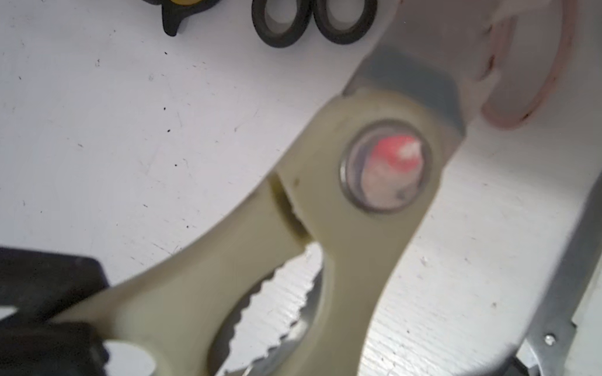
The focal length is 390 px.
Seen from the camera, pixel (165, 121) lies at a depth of 24.0 centimetres.
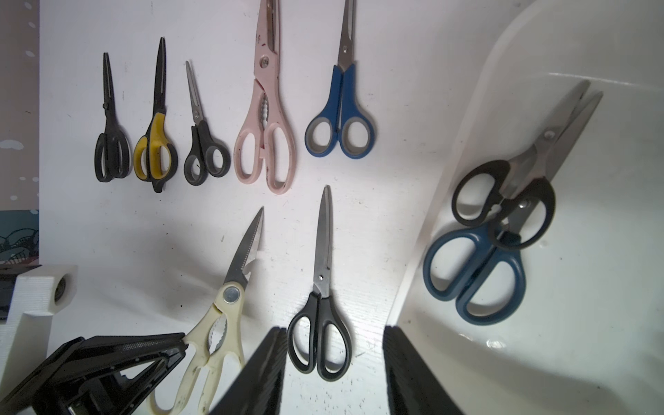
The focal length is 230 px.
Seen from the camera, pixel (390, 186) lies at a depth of 20.3 centimetres.
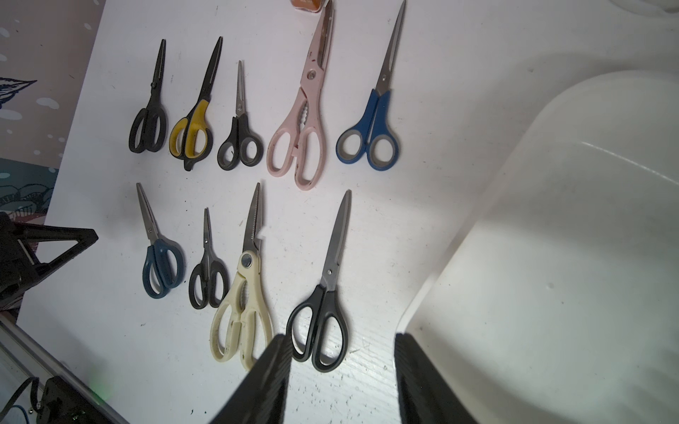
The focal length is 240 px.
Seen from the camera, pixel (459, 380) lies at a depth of 20.3 centimetres.
